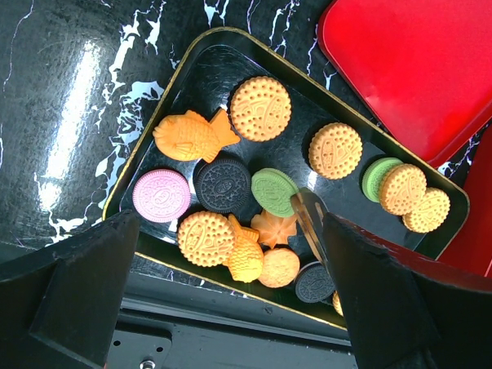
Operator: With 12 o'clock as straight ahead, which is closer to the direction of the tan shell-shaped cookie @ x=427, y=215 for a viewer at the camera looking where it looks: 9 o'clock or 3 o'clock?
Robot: 3 o'clock
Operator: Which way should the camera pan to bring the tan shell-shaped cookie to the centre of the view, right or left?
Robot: Right
